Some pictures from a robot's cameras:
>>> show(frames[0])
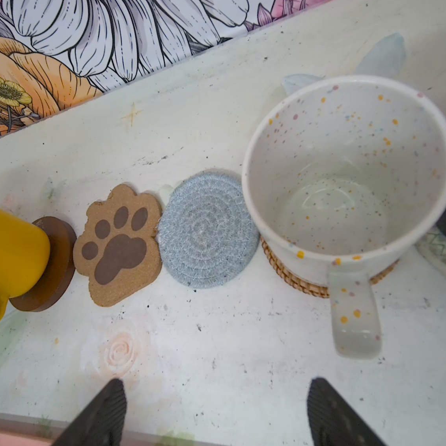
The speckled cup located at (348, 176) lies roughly 17 centimeters from the fingertips.
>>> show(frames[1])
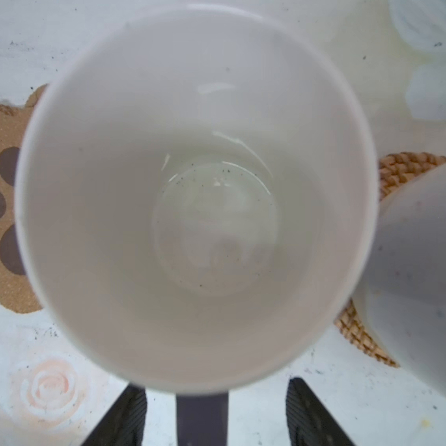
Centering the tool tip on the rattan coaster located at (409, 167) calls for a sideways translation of 11 centimeters to the right.
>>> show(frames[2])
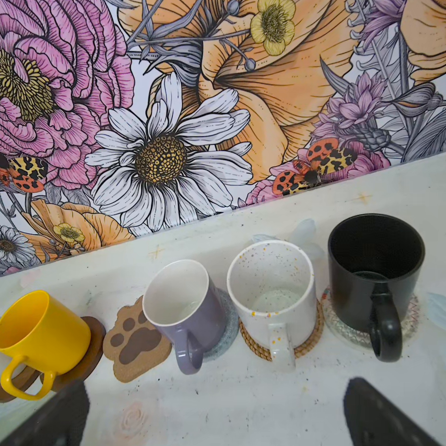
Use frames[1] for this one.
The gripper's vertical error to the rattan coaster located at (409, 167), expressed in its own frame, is 6 centimeters up.
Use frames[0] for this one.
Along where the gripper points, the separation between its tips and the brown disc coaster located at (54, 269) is 20 centimeters.
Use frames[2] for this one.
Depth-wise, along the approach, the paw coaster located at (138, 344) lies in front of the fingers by 23 centimeters.
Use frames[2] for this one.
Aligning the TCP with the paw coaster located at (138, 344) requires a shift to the left.
